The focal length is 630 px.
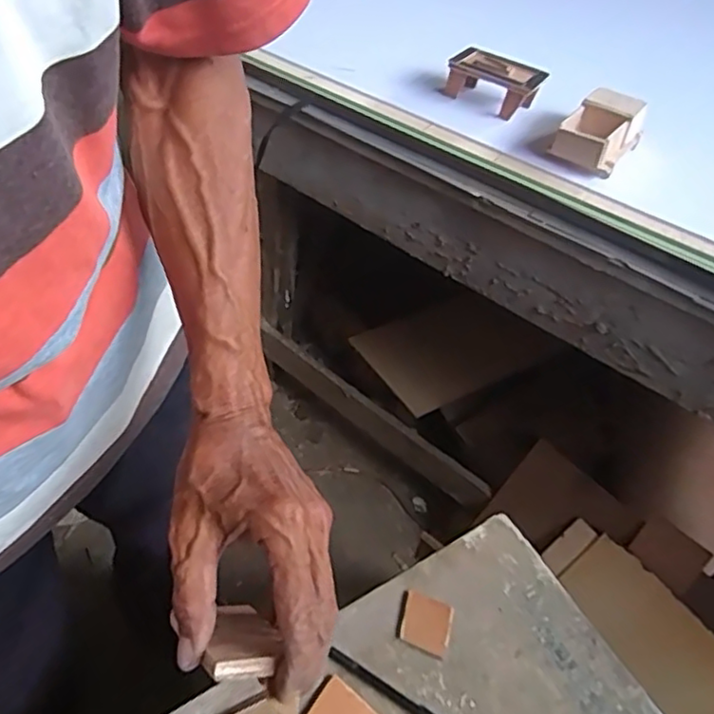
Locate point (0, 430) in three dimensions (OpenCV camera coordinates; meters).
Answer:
(-0.191, 0.038, 0.332)

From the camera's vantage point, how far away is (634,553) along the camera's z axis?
98.7 centimetres

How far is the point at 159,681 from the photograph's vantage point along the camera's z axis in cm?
90.7

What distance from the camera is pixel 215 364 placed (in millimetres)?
357

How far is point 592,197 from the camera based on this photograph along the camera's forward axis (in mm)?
691

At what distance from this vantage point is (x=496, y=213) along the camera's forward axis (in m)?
0.736

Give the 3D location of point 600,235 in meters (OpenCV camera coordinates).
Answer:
(0.261, -0.136, 0.694)

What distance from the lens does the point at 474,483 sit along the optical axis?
1.112 m

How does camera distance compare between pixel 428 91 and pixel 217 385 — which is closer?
pixel 217 385

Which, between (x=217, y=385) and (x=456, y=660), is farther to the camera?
(x=456, y=660)

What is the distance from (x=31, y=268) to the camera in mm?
240

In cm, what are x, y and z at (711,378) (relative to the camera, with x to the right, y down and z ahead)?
(37.6, 1.5, 71.9)

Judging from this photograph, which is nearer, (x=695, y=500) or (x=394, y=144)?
(x=394, y=144)

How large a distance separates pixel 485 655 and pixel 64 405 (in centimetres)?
39.6

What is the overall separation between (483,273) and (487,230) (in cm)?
6.7

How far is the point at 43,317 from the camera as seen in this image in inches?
10.34

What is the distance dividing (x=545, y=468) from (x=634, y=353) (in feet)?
1.146

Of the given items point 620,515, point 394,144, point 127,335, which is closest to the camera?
point 127,335

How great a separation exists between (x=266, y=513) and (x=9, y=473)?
15.5 cm

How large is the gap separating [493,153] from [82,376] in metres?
0.548

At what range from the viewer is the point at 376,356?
127.1cm

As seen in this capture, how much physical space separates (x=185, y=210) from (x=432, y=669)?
40.9cm

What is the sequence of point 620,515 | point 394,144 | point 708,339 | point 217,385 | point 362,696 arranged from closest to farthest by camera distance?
point 217,385
point 362,696
point 708,339
point 394,144
point 620,515
